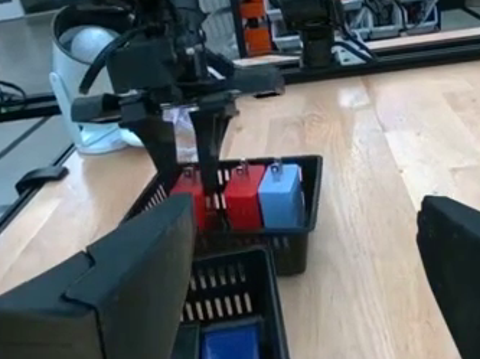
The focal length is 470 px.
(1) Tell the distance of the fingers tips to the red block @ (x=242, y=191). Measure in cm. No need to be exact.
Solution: about 27 cm
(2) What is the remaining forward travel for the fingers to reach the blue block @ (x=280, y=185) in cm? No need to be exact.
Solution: about 24 cm
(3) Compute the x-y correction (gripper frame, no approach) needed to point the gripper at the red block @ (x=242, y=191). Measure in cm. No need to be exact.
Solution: 2 cm left and 12 cm down
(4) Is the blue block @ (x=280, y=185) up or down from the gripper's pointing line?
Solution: down
